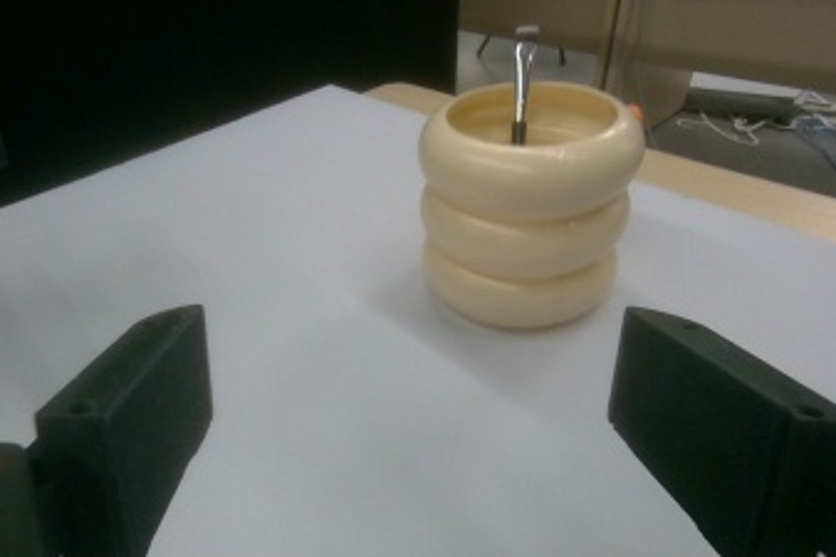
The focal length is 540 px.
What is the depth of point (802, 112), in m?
1.938
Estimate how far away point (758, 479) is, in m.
0.068
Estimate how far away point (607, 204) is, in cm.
23.8
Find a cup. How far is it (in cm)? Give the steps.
Location: (525, 204)
Opposite edges: (421, 210), (626, 201)
Apparent size = √((626 − 421)² + (210 − 201)²) = 205 px
Physical size ≈ 9.5 cm
Depth = focal length × physical size ÷ apparent size = 540 × 9.5 ÷ 205 = 25.0 cm
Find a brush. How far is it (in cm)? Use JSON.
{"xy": [525, 33], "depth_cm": 27.6}
